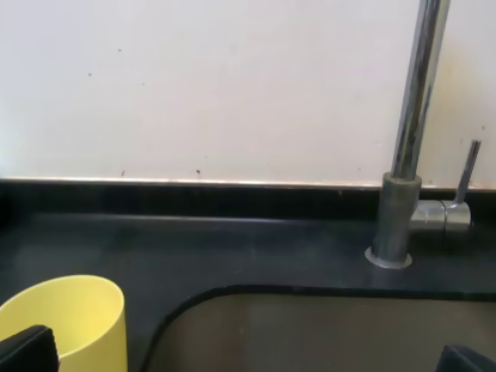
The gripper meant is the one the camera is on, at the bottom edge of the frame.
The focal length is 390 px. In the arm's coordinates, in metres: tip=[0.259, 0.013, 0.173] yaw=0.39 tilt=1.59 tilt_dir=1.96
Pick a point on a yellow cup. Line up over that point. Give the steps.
Yellow cup: at (75, 304)
Going straight down, the gripper lands: below the picture
Offset right in the picture ≈ -0.132 m
Offset up in the picture ≈ 0.149 m
Picture right, in the arm's axes = (cos(yaw), sin(yaw)) = (cos(0.39), sin(0.39)) = (0.925, 0.380)
Picture up, in the arm's axes = (-sin(yaw), cos(yaw)) = (-0.380, 0.925)
Move = offset right · picture right + offset up · picture up = -0.132 · (0.925, 0.380) + 0.149 · (-0.380, 0.925) = (-0.179, 0.088) m
Target = tip + move = (0.259, 0.013) + (-0.179, 0.088) = (0.080, 0.101) m
Length of the move = √((-0.179)² + 0.088²) = 0.199 m
Already lined up (within 0.02 m)? 0.199 ≥ 0.02, so no
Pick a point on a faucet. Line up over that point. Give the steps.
Faucet: at (408, 214)
Going straight down, the gripper lands: below the picture
Offset right in the picture ≈ 0.164 m
Offset up in the picture ≈ 0.314 m
Picture right, in the arm's axes = (cos(yaw), sin(yaw)) = (cos(0.39), sin(0.39)) = (0.925, 0.380)
Picture up, in the arm's axes = (-sin(yaw), cos(yaw)) = (-0.380, 0.925)
Move = offset right · picture right + offset up · picture up = 0.164 · (0.925, 0.380) + 0.314 · (-0.380, 0.925) = (0.032, 0.353) m
Target = tip + move = (0.259, 0.013) + (0.032, 0.353) = (0.291, 0.366) m
Length of the move = √(0.032² + 0.353²) = 0.354 m
Already lined up (within 0.02 m)? 0.354 ≥ 0.02, so no
